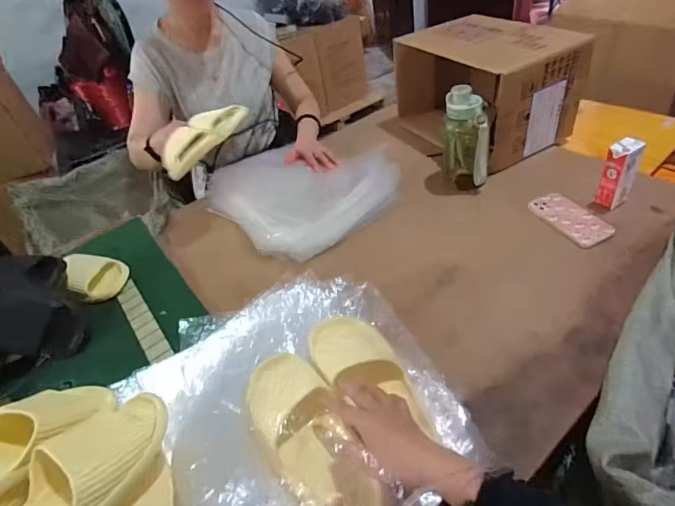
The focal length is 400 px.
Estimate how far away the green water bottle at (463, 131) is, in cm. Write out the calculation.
Opposite edges: (466, 84), (464, 190)
Physical size across the view ≈ 23.6 cm
Size in the image = √((466 - 464)² + (190 - 84)²) = 106 px
Distance = focal length · physical size / size in the image = 400 · 23.6 / 106 = 89.1 cm
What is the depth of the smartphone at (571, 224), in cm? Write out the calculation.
Opposite edges: (538, 197), (603, 241)
Physical size across the view ≈ 15.9 cm
Size in the image = √((603 - 538)² + (241 - 197)²) = 78 px
Distance = focal length · physical size / size in the image = 400 · 15.9 / 78 = 81.5 cm
